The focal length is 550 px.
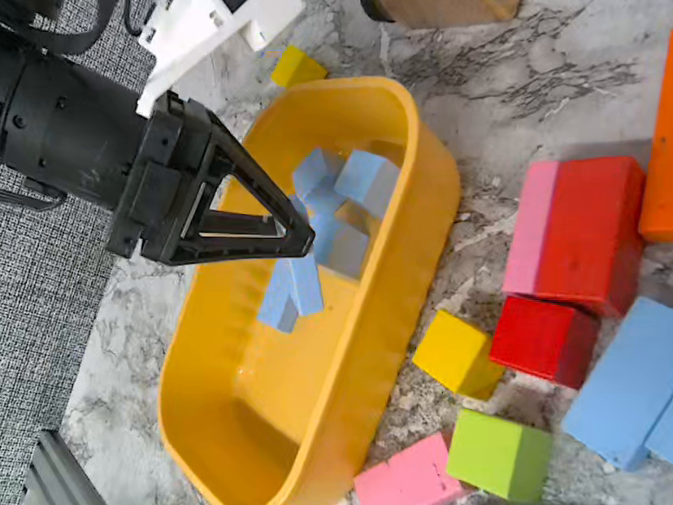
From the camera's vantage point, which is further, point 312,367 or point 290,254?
point 312,367

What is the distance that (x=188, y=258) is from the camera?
26.4 centimetres

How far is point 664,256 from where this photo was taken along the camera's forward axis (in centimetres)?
25.9

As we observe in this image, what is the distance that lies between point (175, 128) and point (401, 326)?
157mm

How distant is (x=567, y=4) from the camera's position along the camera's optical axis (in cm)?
33.7

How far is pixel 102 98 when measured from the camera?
0.804ft

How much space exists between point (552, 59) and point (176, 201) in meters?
0.223

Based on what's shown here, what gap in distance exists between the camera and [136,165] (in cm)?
23.5

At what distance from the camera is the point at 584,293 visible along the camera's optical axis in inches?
9.66

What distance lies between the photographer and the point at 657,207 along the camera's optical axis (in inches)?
9.94

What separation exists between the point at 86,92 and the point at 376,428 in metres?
0.226

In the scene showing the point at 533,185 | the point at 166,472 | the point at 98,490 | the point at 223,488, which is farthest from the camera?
the point at 98,490

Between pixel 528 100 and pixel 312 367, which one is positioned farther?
pixel 312 367

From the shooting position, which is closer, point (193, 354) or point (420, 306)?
point (420, 306)

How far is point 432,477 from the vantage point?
0.277 m

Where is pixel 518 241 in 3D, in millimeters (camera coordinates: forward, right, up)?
(275, 83, 4)

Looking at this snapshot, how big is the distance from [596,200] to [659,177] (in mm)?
26

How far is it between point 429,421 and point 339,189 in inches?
5.81

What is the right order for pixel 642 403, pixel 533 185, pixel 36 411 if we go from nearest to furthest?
pixel 642 403, pixel 533 185, pixel 36 411

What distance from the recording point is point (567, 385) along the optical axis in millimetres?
251

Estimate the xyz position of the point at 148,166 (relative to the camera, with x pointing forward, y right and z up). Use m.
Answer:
(0.236, -0.085, 0.035)

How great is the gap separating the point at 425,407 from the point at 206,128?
183 mm

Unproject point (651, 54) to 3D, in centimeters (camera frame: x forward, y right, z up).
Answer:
(29.5, 14.8, 8.7)
